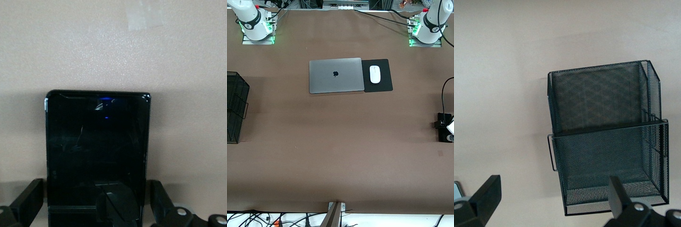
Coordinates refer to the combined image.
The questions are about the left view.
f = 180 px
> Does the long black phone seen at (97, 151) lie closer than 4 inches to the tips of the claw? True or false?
True
